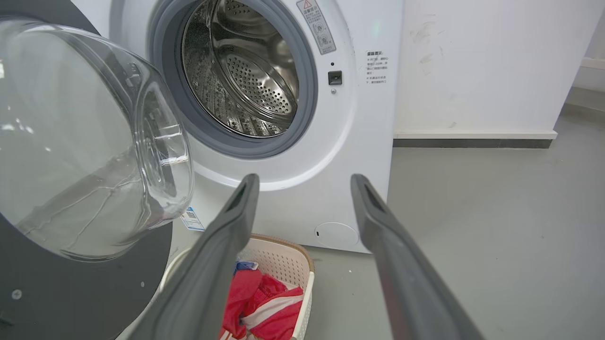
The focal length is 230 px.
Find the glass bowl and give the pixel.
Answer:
(94, 142)

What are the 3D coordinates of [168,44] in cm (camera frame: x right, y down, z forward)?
(-25.6, -24.4, 45.5)

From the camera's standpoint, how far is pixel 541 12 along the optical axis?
0.672 meters

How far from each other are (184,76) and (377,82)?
0.430m

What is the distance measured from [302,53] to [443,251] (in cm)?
61.6

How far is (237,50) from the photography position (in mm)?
786

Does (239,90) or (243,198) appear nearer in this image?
(243,198)

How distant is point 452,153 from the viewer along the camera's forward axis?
968 millimetres

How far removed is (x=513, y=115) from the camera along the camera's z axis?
858 mm

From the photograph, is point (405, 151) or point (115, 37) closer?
point (115, 37)

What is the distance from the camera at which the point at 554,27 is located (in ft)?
2.243

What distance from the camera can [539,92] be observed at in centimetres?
79.7

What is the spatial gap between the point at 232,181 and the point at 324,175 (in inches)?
9.50

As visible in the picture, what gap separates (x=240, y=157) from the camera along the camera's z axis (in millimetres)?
545

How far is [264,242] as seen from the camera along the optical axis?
56.0 centimetres

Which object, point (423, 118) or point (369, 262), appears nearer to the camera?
point (369, 262)

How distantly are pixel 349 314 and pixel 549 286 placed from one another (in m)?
0.471

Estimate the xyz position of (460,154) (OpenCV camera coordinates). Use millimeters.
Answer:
(665, -57, 954)
